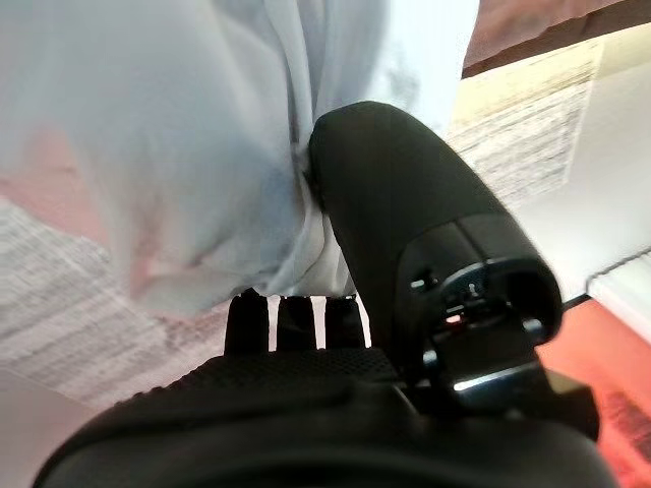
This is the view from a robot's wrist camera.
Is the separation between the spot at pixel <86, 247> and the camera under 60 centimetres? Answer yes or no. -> No
